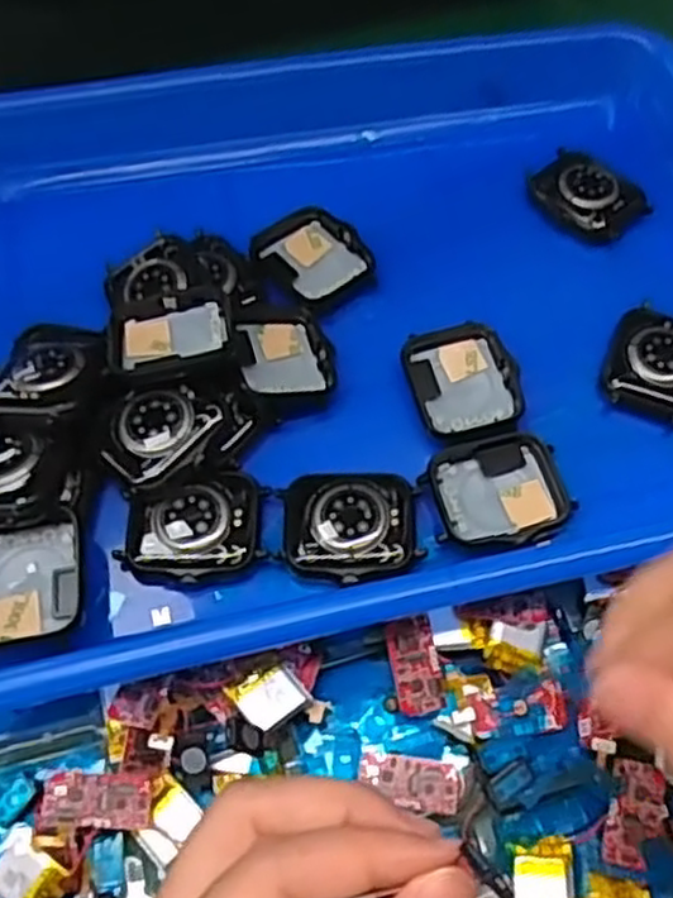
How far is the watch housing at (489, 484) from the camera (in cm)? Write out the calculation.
Endpoints: (429, 492), (567, 492)
Real span ~ 4.6 cm
Span in pixels = 567 - 429 = 138 px
Focal length ~ 900 px
Depth = focal length * real span / span in pixels = 900 * 4.6 / 138 = 30.0 cm
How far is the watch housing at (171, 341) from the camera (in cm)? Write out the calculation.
Endpoints: (108, 347), (232, 326)
Real span ~ 4.3 cm
Span in pixels = sqrt((232 - 108)**2 + (347 - 326)**2) = 126 px
Depth = focal length * real span / span in pixels = 900 * 4.3 / 126 = 30.7 cm
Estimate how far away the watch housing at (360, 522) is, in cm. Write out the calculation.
Endpoints: (283, 529), (416, 529)
Real span ~ 4.3 cm
Span in pixels = 416 - 283 = 133 px
Depth = focal length * real span / span in pixels = 900 * 4.3 / 133 = 29.1 cm
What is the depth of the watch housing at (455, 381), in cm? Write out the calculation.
Endpoints: (451, 327), (479, 438)
Real span ~ 4.1 cm
Span in pixels = sqrt((479 - 451)**2 + (438 - 327)**2) = 114 px
Depth = focal length * real span / span in pixels = 900 * 4.1 / 114 = 32.4 cm
